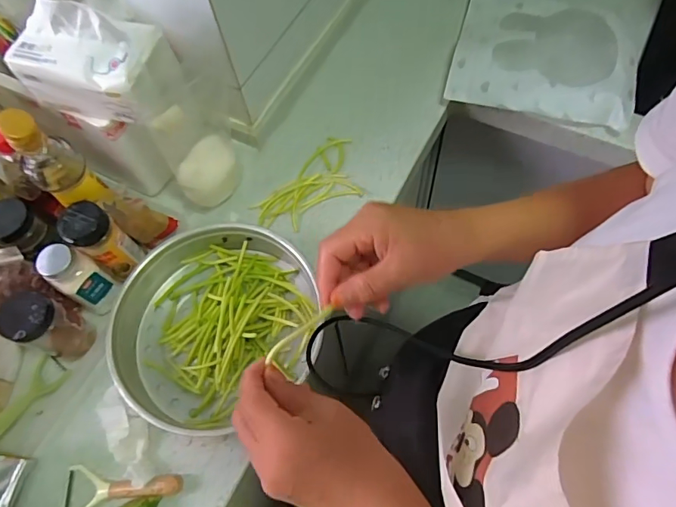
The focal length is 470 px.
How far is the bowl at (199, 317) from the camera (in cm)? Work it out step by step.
Edge pixels: (268, 229), (139, 414)
Physical span ≈ 28.2 cm
Apparent span = √((268 - 139)² + (414 - 229)²) = 226 px
Distance from the camera = focal length × physical span / apparent span = 470 × 28.2 / 226 = 58.6 cm
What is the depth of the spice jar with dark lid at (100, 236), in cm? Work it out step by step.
Edge pixels: (63, 210), (136, 267)
Physical span ≈ 11.7 cm
Apparent span = √((136 - 63)² + (267 - 210)²) = 93 px
Distance from the camera = focal length × physical span / apparent span = 470 × 11.7 / 93 = 59.1 cm
